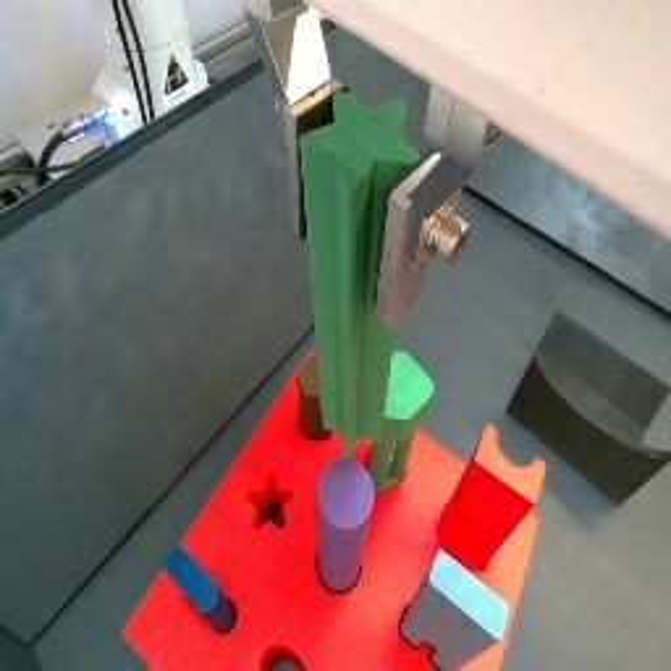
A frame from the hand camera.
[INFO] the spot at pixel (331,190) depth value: 12.2 centimetres
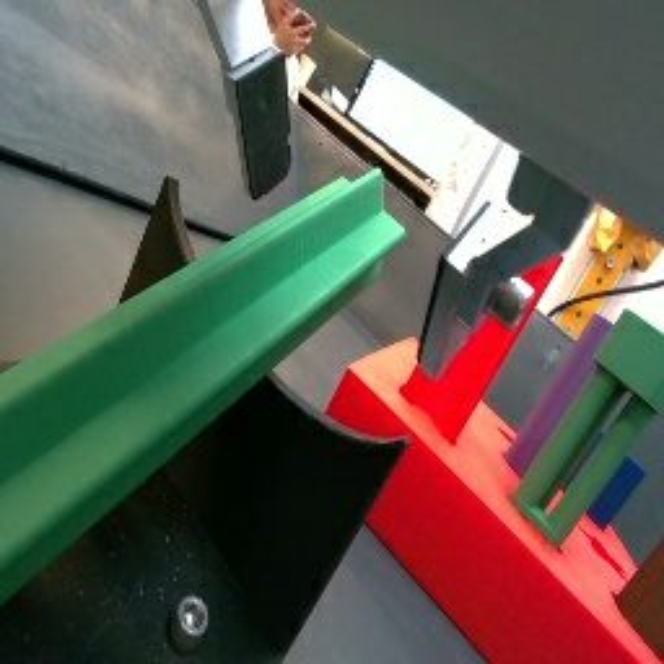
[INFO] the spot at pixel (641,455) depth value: 43.7 centimetres
